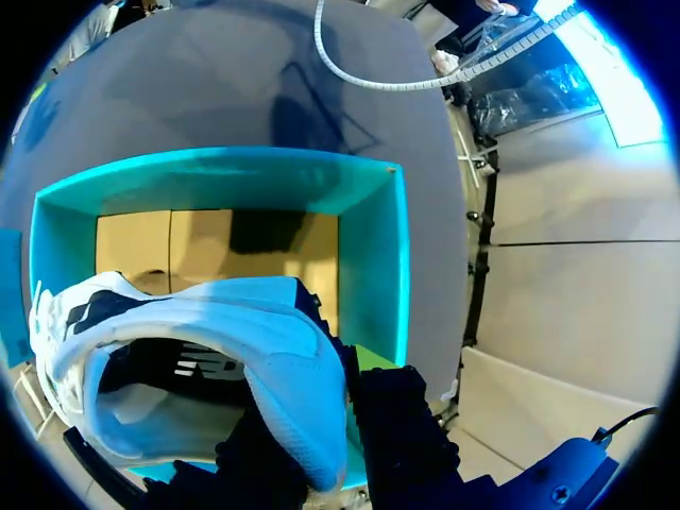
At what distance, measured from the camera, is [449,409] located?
52.10 inches

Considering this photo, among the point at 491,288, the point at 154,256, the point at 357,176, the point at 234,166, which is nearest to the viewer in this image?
the point at 234,166

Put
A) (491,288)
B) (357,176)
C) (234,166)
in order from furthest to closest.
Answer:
1. (491,288)
2. (357,176)
3. (234,166)

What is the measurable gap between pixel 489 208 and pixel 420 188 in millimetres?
1483

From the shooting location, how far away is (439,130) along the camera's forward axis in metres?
0.34

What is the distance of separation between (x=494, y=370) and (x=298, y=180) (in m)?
1.42

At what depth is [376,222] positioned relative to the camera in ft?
0.59

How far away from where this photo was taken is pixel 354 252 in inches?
8.96

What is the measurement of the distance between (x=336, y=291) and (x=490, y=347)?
52.62 inches

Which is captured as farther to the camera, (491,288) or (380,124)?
(491,288)

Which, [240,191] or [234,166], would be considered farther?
[240,191]

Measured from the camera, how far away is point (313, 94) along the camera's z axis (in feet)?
0.89

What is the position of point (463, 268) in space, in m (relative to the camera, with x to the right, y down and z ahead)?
(0.218, 0.014, 0.348)

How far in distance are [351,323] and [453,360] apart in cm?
25.4

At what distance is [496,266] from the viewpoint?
47.55 inches

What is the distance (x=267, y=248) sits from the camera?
25.2 centimetres

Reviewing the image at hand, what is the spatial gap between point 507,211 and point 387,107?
4.596 feet

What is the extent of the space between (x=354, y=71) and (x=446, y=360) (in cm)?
53.9

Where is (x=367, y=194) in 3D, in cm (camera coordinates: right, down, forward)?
(2.5, -5.7, 19.2)

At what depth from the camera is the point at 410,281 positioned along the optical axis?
0.31 m

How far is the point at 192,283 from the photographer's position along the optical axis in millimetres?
224

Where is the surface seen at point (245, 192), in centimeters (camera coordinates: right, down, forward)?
(-8.4, -6.1, 18.6)

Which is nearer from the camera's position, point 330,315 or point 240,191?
point 240,191
